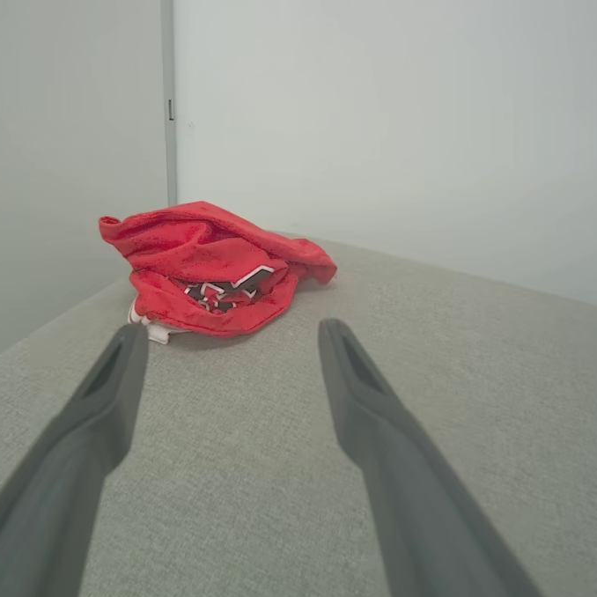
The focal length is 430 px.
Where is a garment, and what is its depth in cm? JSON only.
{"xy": [212, 269], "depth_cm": 33.9}
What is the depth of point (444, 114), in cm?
62.1
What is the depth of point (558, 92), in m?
0.54
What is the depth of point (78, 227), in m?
0.70
